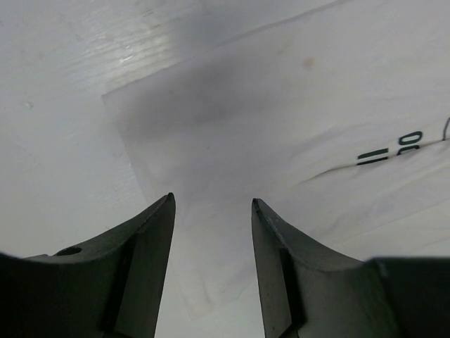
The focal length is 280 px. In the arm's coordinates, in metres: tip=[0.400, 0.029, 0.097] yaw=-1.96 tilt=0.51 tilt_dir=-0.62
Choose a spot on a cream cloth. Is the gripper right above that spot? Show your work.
Cream cloth: at (281, 141)
Going straight down, the gripper lands at: (204, 154)
Error right in the picture ~ 0.064 m
Error up in the picture ~ 0.010 m
Picture right, in the arm's axes = (cos(yaw), sin(yaw)) = (cos(-1.96), sin(-1.96)) = (-0.379, -0.925)
Picture up, in the arm's axes = (-sin(yaw), cos(yaw)) = (0.925, -0.379)
Move = error right * picture right + error up * picture up = 0.064 * (-0.379, -0.925) + 0.010 * (0.925, -0.379) = (-0.015, -0.063) m
Target = tip + move = (0.400, 0.029) + (-0.015, -0.063) = (0.385, -0.034) m
Length of the move = sqrt((-0.015)**2 + (-0.063)**2) = 0.065 m
Lined up (within 0.02 m)? 0.065 >= 0.02, so no
